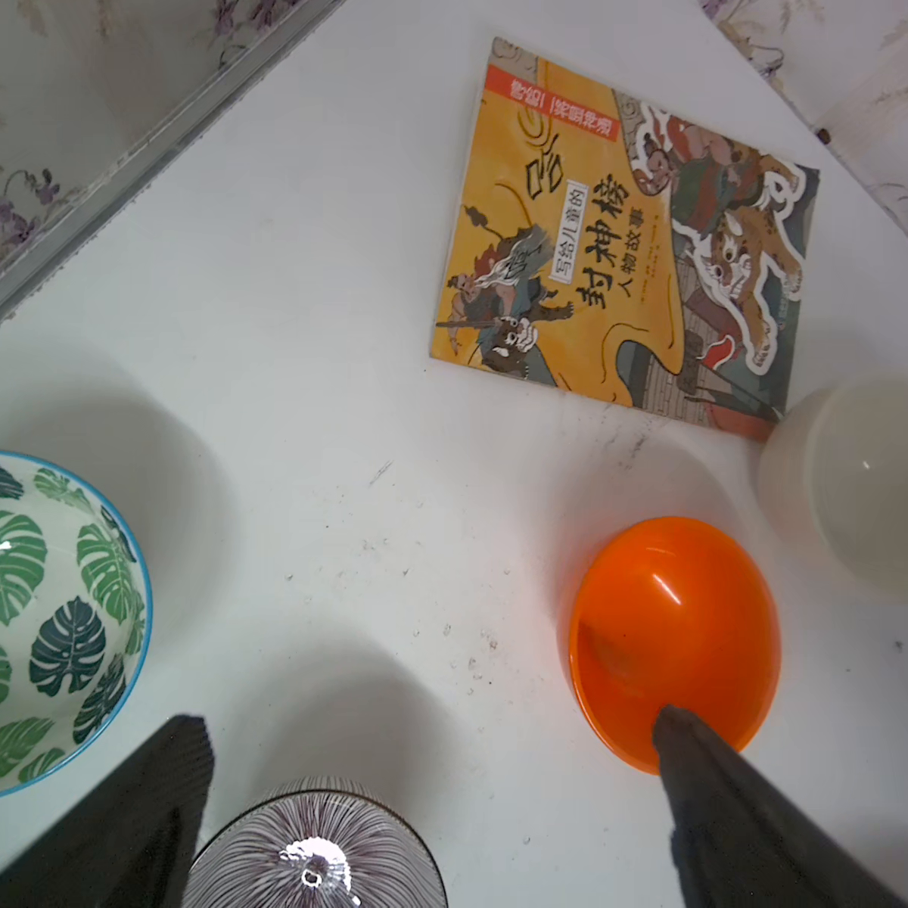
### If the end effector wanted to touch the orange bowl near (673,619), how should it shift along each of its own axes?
12.9 cm right, 11.5 cm down, 14.5 cm forward

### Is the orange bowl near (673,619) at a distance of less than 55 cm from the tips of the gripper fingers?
yep

